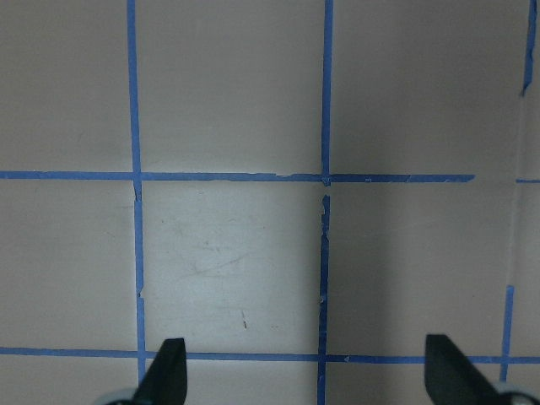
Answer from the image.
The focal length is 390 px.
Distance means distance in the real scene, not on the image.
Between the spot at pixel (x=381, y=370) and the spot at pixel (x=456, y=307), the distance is 5.1 inches.
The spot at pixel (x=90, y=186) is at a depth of 19.9 inches.
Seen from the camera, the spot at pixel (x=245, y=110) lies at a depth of 19.3 inches.
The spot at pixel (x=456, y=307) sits 20.0 inches from the camera.
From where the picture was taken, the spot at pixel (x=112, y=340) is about 20.7 inches away.
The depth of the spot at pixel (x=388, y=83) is 19.0 inches.
